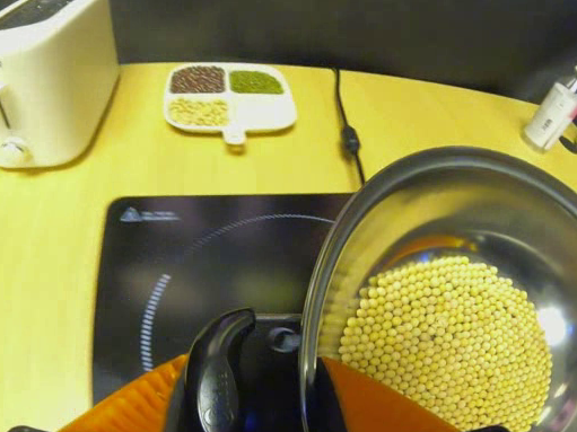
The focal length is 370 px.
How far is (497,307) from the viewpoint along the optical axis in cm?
21.4

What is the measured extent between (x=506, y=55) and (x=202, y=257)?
0.65 m

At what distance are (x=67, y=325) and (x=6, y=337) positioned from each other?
0.06 metres

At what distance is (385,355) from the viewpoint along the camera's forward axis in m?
0.19

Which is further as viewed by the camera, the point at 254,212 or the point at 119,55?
the point at 119,55

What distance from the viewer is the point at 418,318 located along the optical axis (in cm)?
20.2

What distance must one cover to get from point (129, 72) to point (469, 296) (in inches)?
19.22

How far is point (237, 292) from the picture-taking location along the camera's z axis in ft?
0.72

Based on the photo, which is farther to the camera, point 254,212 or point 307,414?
point 254,212

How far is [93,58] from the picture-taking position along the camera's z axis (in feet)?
0.99

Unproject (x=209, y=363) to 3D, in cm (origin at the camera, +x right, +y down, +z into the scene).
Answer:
(-2.7, 6.0, 11.5)

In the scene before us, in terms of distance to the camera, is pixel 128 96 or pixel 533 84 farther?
pixel 533 84

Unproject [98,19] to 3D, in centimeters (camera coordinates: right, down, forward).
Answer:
(-19.7, -23.9, 29.1)

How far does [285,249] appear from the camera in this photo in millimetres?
241

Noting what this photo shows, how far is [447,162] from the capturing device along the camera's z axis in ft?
0.63

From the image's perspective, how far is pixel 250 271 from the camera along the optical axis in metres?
0.23

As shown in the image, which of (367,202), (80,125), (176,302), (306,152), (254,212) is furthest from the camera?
(306,152)

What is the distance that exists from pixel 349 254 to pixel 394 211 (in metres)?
0.04

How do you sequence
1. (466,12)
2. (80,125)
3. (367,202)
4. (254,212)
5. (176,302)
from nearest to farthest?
(367,202) < (176,302) < (254,212) < (80,125) < (466,12)

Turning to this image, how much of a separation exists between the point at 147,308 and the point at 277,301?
0.08 metres

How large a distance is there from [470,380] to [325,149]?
292 mm

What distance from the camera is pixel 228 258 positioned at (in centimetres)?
23.2

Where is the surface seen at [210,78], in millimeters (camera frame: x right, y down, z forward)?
(-95, -196, 414)
